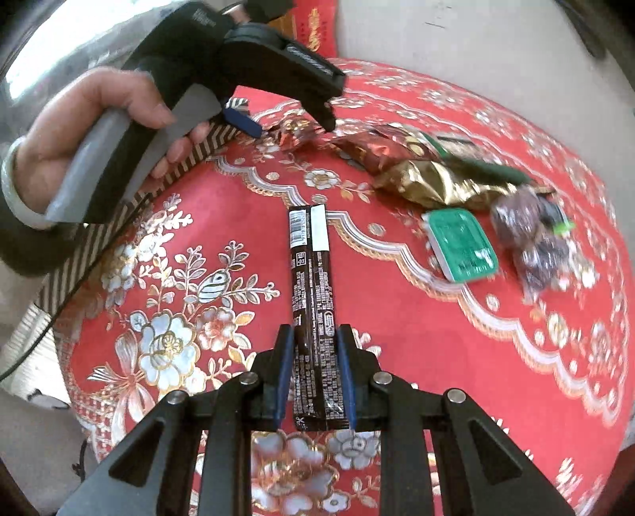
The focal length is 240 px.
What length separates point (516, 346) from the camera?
0.11 meters

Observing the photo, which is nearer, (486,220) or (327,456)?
(327,456)

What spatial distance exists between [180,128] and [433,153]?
22.0cm

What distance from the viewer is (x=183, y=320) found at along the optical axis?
13.7 centimetres

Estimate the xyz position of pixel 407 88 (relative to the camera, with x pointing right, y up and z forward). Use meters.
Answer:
(0.173, 0.335, 0.341)

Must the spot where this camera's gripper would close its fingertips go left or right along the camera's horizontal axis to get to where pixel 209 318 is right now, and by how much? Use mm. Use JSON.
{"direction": "left", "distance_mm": 65}

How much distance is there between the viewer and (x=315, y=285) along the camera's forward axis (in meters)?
0.14

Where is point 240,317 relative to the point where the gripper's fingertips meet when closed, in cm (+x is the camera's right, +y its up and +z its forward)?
(-4.5, 0.8, 0.8)

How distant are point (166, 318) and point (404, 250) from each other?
164mm

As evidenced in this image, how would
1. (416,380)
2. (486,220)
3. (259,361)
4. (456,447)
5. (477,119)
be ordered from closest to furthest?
(456,447) → (259,361) → (416,380) → (486,220) → (477,119)

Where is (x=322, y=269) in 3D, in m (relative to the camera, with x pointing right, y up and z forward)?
(0.005, -0.001, 0.143)

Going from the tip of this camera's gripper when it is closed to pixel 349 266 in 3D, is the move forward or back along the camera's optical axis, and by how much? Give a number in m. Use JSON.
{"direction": "forward", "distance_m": 0.022}

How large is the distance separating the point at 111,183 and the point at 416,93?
0.46 m

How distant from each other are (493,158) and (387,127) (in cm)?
14.0

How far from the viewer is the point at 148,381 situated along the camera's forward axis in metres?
0.12

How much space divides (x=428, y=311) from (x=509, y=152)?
29.0 centimetres

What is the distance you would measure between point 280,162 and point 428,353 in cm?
19.7

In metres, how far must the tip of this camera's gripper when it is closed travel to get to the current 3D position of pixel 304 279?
0.03

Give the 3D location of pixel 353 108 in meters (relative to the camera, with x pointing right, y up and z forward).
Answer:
(0.053, 0.215, 0.276)

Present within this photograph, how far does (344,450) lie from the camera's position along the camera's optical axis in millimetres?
96

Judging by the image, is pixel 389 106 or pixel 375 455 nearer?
pixel 375 455

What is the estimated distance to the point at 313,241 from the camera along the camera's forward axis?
0.15 meters

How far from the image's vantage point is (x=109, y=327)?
13.4 centimetres

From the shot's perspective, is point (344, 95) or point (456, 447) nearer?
point (456, 447)

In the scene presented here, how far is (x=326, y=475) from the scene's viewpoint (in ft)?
0.29

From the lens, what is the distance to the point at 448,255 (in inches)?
5.12

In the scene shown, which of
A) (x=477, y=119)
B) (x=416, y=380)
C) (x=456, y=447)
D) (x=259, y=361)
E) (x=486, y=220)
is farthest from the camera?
(x=477, y=119)
